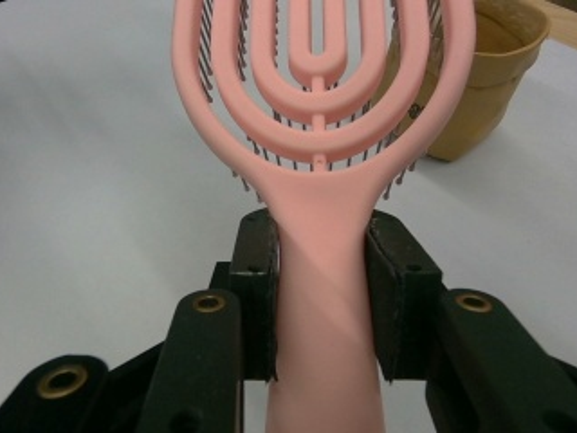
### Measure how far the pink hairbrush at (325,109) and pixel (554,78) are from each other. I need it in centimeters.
30 cm

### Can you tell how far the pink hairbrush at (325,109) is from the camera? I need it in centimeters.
8 cm

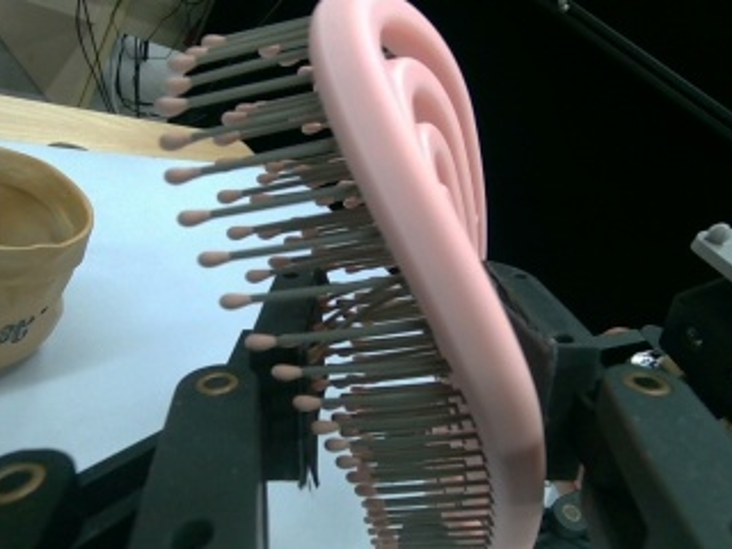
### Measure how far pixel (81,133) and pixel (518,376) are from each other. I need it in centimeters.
47 cm

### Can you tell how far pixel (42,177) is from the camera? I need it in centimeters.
22 cm

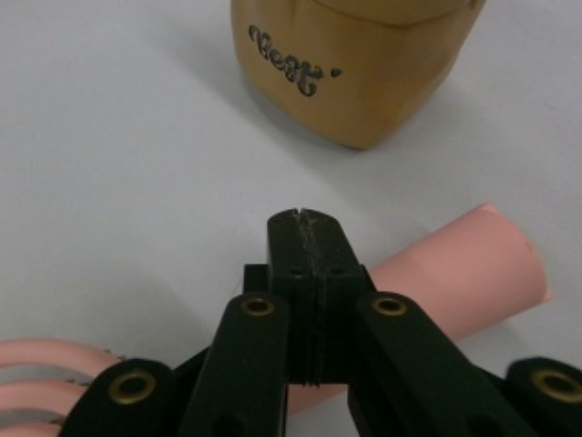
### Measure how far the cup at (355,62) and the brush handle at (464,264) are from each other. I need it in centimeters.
7 cm

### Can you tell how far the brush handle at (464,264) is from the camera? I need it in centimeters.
12 cm

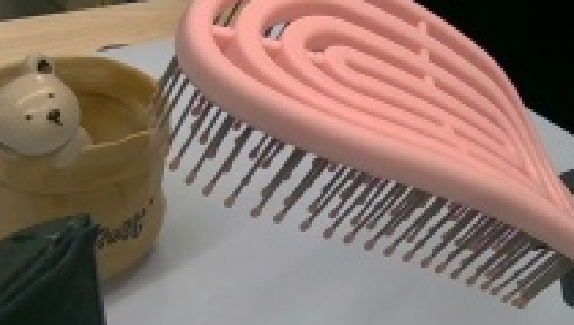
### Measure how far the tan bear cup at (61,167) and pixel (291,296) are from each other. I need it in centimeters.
13 cm

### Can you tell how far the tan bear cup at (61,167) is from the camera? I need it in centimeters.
22 cm

